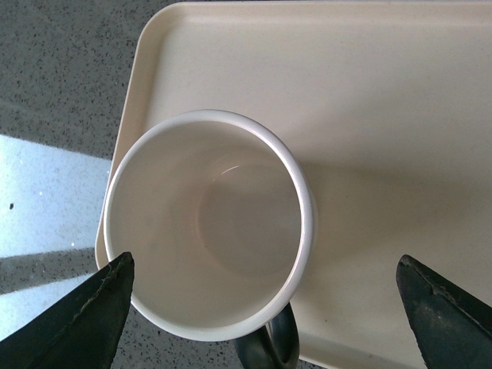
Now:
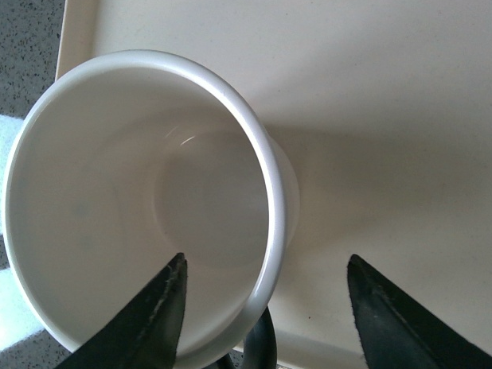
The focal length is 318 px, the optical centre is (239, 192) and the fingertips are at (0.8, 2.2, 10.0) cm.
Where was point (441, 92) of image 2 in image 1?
[432, 138]
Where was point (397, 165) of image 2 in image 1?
[398, 194]
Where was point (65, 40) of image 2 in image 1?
[131, 90]
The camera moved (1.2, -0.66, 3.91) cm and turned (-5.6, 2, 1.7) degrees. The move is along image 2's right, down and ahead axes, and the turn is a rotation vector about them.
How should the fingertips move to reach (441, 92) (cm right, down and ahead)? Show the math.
In image 1: (432, 138)
Lens distortion: small
With the camera's turn undone = (432, 138) rotated by (5.6, -2, -1.7) degrees = (419, 101)
Parallax in x = 419 - 441 = -22 px
Pixels from centre = 419 - 239 = 180 px
Depth = (focal length × move right - pixels from centre × move ahead) / parallax = (318 × 1.2 - 180 × 3.91) / (-22) = (381.6 - 703.8) / (-22) = -322.2 / (-22) = 14.6 cm
Right of the camera = (x - centre x) × depth / focal length = (441 - 239) × 14.6 / 318 = 9.3 cm
Down from the camera = (y - centre y) × depth / focal length = (92 - 192) × 14.6 / 318 = -4.6 cm
Offset = (right, down, depth) - fingertips = (9.3, -4.6, 14.6) - (0.8, 2.2, 10.0) = (8.5, -6.8, 4.6) cm
Between the fingers? no
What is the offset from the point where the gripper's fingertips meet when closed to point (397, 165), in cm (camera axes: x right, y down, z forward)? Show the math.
In image 1: (398, 194)
Lens distortion: small
With the camera's turn undone = (398, 194) rotated by (5.6, -2, -1.7) degrees = (385, 159)
Parallax in x = 385 - 397 = -12 px
Pixels from centre = 385 - 239 = 146 px
Depth = (focal length × move right - pixels from centre × move ahead) / parallax = (318 × 1.2 - 146 × 3.91) / (-12) = (381.6 - 570.86) / (-12) = -189.26 / (-12) = 15.8 cm
Right of the camera = (x - centre x) × depth / focal length = (397 - 239) × 15.8 / 318 = 7.9 cm
Down from the camera = (y - centre y) × depth / focal length = (165 - 192) × 15.8 / 318 = -1.3 cm
Offset = (right, down, depth) - fingertips = (7.9, -1.3, 15.8) - (0.8, 2.2, 10.0) = (7.1, -3.5, 5.8) cm
Between the fingers? no
